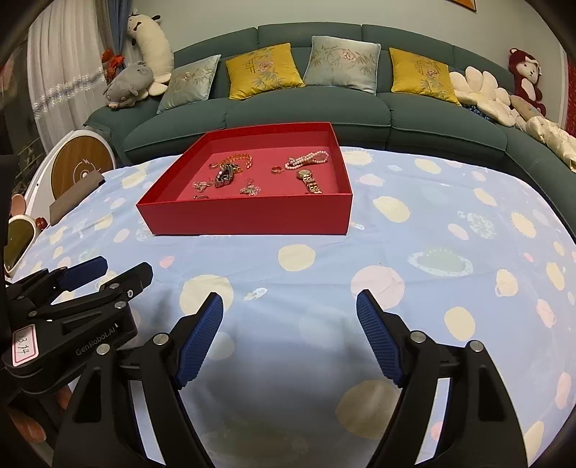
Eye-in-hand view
Query: Length of the straight line joining pixel 297,232 and pixel 359,201?
1) 9 cm 2) 5 cm
Result: 1
Query: Give the 3D distance separating pixel 144,257 and pixel 169,183.
1) 35 cm 2) 11 cm 3) 20 cm 4) 61 cm
Result: 2
Query: Between pixel 253,203 and pixel 183,361, how far is it?
1) 16 cm 2) 6 cm 3) 4 cm 4) 10 cm
Result: 1
Query: the depth at pixel 458,109?
1) 73 cm 2) 48 cm
Result: 1
Query: Does pixel 144,257 lie beyond 12 cm of the camera?
1) No 2) Yes
Result: 2
Query: Is the camera more than 15 cm away from pixel 359,201?
1) No 2) Yes
Result: 2
Query: What's the distance from my viewpoint to pixel 253,203?
1) 96 cm 2) 20 cm 3) 44 cm 4) 9 cm
Result: 2
